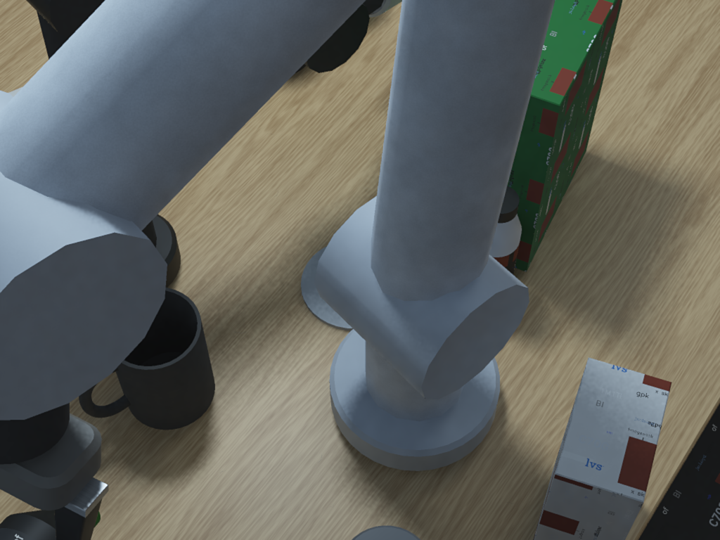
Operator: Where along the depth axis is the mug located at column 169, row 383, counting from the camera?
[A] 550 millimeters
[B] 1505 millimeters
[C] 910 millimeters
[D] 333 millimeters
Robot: [C] 910 millimeters
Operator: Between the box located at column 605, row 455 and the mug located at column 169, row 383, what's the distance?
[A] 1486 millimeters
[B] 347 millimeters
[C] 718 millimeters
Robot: [B] 347 millimeters
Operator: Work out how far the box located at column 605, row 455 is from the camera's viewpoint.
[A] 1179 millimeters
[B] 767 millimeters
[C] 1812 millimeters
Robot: [B] 767 millimeters
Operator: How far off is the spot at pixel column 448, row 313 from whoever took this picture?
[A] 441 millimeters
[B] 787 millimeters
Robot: [B] 787 millimeters
